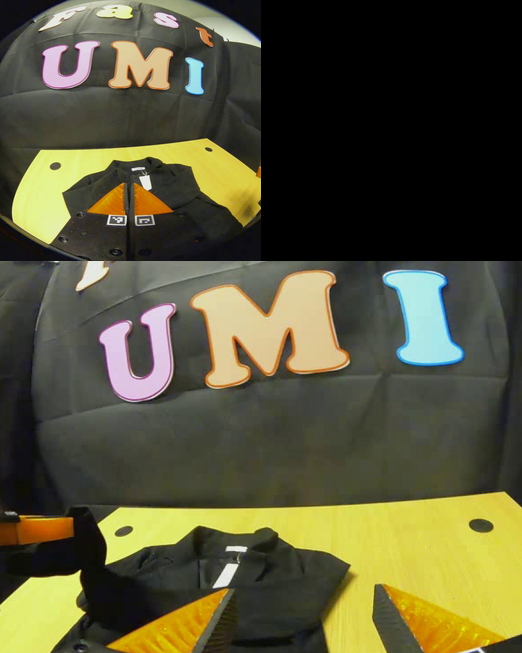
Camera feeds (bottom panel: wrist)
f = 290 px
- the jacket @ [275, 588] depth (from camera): 40.4 cm
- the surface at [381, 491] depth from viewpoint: 68.3 cm
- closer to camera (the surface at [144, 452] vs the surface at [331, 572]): The surface at [331, 572]
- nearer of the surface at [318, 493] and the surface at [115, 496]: The surface at [318, 493]
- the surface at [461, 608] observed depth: 28.3 cm
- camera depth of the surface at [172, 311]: 69.9 cm
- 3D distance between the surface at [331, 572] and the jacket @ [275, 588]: 9.0 cm
